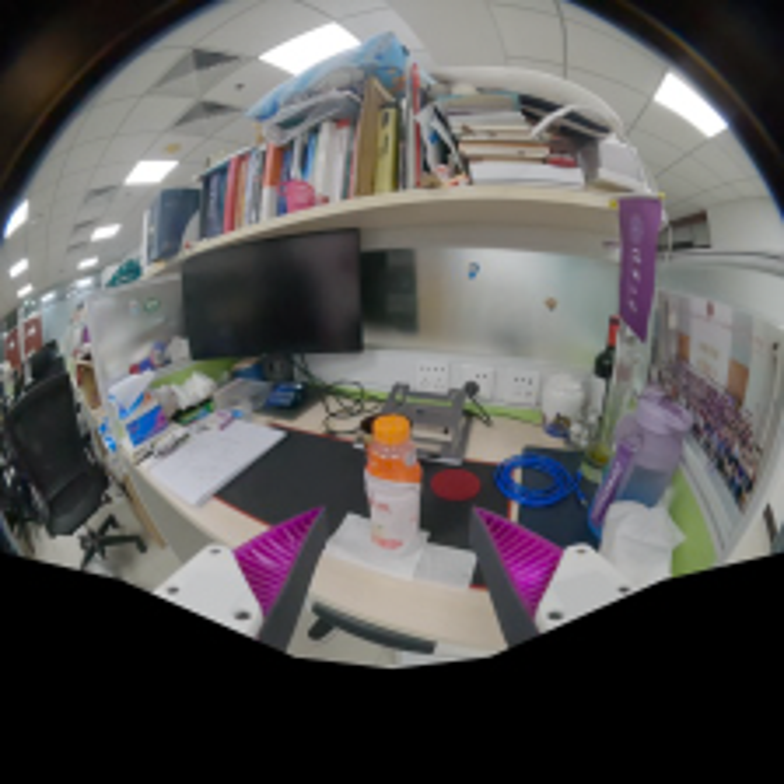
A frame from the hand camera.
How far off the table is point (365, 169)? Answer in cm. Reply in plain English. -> Relative to the table, the height of point (365, 169) is 56.6 cm.
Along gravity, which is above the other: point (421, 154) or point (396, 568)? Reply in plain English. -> The one that's higher is point (421, 154).
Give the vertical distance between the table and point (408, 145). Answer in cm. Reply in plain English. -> Relative to the table, the height of point (408, 145) is 61.5 cm.
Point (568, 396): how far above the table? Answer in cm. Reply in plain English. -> Relative to the table, the height of point (568, 396) is 11.5 cm.
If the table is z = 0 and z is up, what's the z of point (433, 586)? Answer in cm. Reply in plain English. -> Measured up from the table, point (433, 586) is at 0.0 cm.
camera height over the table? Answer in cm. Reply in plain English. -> The lens's height over the table is 35.3 cm.
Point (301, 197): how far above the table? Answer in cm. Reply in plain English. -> Relative to the table, the height of point (301, 197) is 53.2 cm.
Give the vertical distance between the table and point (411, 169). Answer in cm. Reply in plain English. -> Relative to the table, the height of point (411, 169) is 55.4 cm.
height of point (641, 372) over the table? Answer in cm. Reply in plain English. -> Point (641, 372) is 21.2 cm above the table.
